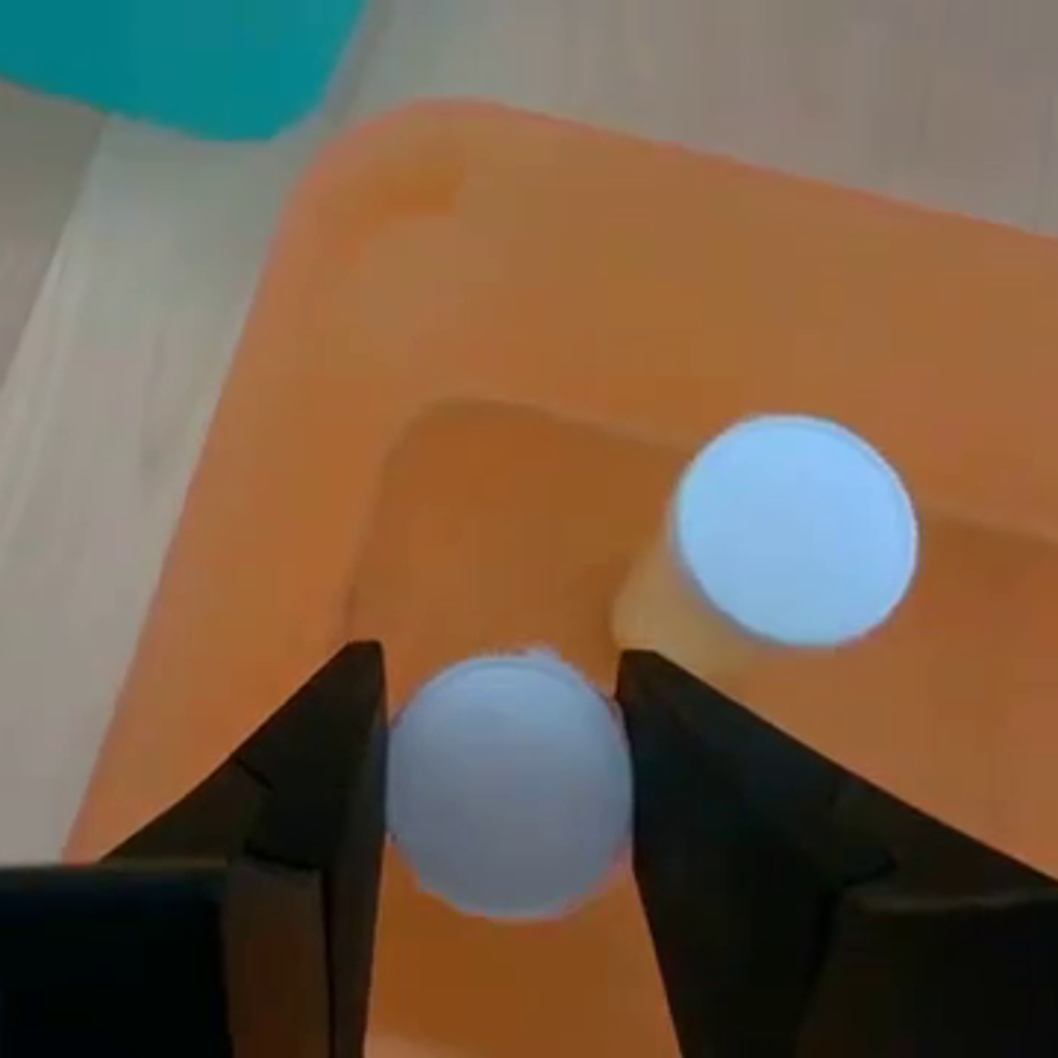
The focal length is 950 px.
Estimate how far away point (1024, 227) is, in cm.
18.4
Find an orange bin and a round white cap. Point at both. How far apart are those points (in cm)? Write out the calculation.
Orange bin: at (559, 292), depth ≈ 14.8 cm
Round white cap: at (509, 747), depth ≈ 9.9 cm
Offset across the image ≈ 6.1 cm
Depth offset = 14.8 - 9.9 = 4.9 cm
Distance = sqrt(offset across the image^2 + depth offset^2) = sqrt(6.1^2 + 4.9^2) = 7.8 cm
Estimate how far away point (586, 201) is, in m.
0.127
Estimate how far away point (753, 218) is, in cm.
12.4
